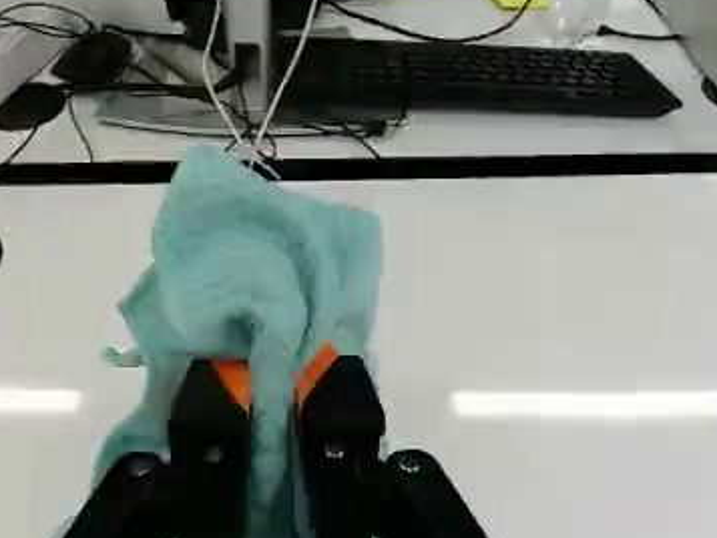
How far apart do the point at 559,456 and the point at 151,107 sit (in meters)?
0.48

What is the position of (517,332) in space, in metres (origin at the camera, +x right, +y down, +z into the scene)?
(0.119, 0.048, 0.401)

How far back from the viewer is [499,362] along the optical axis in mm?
382

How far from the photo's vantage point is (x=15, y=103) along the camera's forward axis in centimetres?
47.2

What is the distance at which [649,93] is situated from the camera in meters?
0.58

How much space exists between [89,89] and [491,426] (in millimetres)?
523

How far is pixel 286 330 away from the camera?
135 millimetres

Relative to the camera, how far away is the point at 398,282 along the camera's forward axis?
0.41 metres

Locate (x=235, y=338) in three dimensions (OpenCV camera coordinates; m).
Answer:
(-0.037, 0.021, 0.139)

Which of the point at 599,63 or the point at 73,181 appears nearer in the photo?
the point at 73,181

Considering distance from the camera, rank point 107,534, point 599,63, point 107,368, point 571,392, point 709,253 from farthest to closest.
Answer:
point 599,63 > point 709,253 > point 571,392 > point 107,368 > point 107,534

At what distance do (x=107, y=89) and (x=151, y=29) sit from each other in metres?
0.11

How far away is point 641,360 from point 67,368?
42.8cm

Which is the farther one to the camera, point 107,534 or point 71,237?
point 71,237

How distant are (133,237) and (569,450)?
37.1cm

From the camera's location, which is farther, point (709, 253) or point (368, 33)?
point (368, 33)

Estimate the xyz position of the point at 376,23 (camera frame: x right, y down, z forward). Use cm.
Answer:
(2.1, -33.4, 65.7)

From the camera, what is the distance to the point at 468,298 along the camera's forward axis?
413 mm

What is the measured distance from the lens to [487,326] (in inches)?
15.73

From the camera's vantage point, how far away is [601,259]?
0.46 metres

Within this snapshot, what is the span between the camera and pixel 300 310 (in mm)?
140

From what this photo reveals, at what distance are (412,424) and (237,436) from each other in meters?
0.24

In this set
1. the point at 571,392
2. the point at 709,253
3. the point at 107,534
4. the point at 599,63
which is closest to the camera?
the point at 107,534
